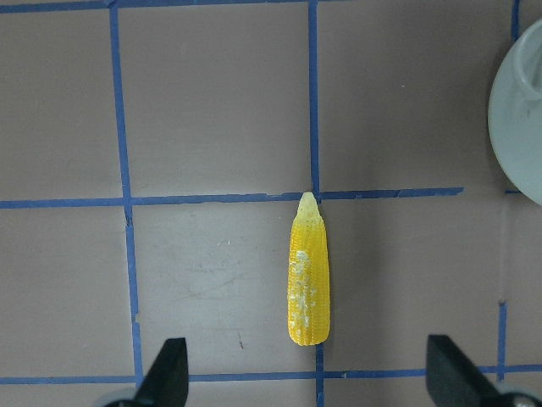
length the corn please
18.6 centimetres.
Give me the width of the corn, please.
4.8 centimetres.
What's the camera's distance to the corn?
47.5 centimetres.
